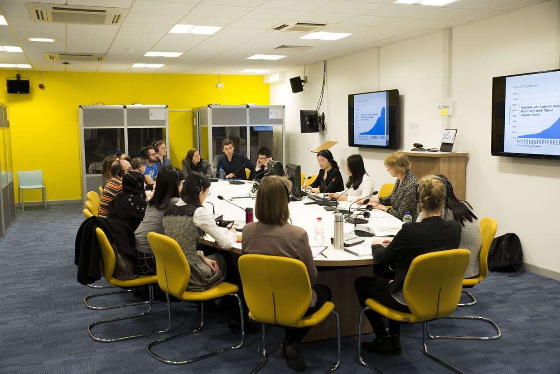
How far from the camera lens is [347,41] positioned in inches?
281

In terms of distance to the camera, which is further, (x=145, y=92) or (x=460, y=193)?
(x=145, y=92)

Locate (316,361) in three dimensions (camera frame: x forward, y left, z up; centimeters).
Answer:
(329, -24, -115)

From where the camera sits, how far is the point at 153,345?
3.57 metres

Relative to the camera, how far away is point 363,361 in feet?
10.6

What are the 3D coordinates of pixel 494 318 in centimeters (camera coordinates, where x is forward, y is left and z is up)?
(397, -170, -105)

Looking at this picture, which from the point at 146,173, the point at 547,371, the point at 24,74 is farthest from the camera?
the point at 24,74

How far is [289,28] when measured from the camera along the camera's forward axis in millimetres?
6062

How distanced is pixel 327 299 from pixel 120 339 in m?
1.63

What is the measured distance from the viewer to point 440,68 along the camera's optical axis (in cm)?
636

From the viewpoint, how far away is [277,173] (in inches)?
225

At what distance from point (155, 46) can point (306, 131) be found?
10.7ft

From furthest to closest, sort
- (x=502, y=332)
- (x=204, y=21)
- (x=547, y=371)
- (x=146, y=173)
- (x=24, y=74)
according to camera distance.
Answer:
(x=24, y=74) → (x=146, y=173) → (x=204, y=21) → (x=502, y=332) → (x=547, y=371)

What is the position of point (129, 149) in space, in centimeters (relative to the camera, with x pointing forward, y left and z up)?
(997, 299, 75)

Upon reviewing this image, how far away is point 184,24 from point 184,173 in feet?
7.74

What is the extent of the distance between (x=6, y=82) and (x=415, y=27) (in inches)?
324

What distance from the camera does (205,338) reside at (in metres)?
3.69

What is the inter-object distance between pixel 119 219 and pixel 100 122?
5.96m

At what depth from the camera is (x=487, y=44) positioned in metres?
5.60

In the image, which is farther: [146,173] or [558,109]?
[146,173]

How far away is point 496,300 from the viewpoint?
14.4ft

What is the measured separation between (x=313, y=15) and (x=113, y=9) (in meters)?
2.06

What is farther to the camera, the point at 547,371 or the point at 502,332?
the point at 502,332
